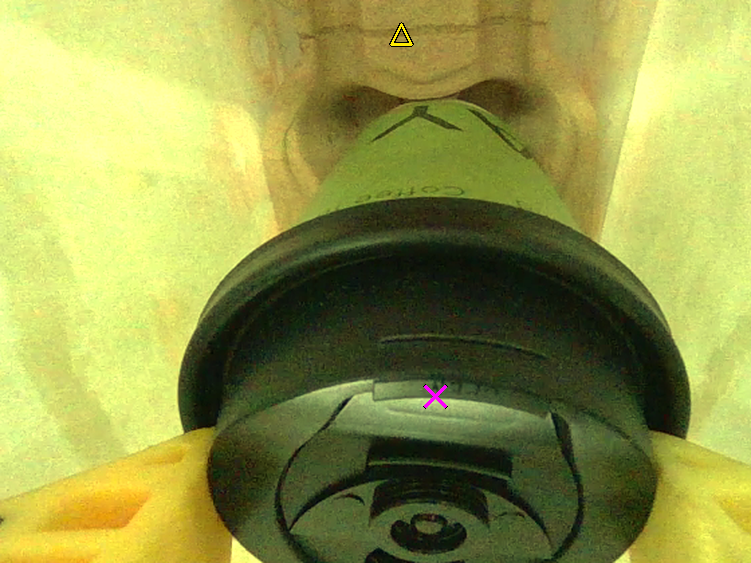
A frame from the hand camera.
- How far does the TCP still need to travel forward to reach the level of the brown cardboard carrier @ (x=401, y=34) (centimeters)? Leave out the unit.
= 10.2
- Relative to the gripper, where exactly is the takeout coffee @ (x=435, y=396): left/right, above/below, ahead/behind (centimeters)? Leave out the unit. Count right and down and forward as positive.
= +0.0, -3.2, -2.0
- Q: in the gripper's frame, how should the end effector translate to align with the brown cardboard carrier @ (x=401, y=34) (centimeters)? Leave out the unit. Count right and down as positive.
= -0.9, -6.6
